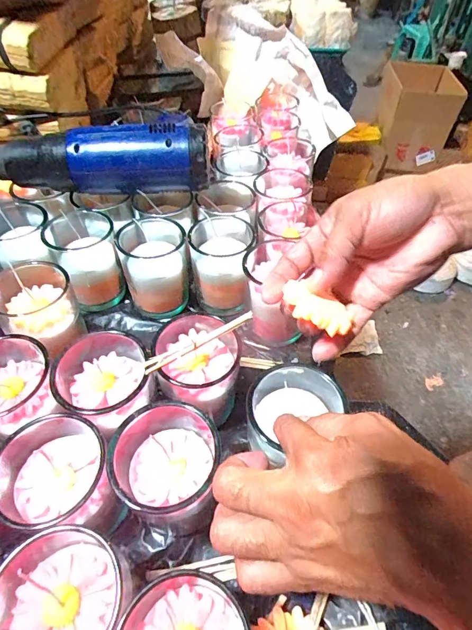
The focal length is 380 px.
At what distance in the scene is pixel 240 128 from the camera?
0.592 m

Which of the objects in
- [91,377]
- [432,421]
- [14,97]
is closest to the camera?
[91,377]

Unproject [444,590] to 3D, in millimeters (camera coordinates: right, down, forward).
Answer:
(93, 123, 171)

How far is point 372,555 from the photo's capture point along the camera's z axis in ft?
0.590

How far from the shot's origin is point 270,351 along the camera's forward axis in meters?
0.418

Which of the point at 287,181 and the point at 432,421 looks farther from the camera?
the point at 432,421

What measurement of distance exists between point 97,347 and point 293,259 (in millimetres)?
184

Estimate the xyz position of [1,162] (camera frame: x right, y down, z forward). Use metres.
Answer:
(-0.255, -0.166, 0.416)

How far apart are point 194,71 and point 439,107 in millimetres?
1337

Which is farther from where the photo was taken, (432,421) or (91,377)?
(432,421)

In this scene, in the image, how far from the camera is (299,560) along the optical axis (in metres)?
0.196

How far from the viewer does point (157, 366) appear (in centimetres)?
29.2

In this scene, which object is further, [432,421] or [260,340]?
[432,421]

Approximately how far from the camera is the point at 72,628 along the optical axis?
0.210 m

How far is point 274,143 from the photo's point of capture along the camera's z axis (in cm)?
56.2

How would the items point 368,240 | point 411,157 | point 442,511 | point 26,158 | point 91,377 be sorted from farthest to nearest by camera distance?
point 411,157, point 26,158, point 91,377, point 368,240, point 442,511

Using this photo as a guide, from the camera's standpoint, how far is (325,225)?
0.981 feet

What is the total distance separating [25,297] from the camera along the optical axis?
1.187 ft

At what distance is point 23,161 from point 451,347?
1309 millimetres

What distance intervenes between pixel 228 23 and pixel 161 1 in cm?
26.5

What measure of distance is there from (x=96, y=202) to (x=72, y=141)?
0.073 meters

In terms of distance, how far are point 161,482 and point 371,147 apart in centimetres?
169.3

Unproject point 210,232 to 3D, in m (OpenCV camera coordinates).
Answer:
(-0.030, -0.096, 0.444)
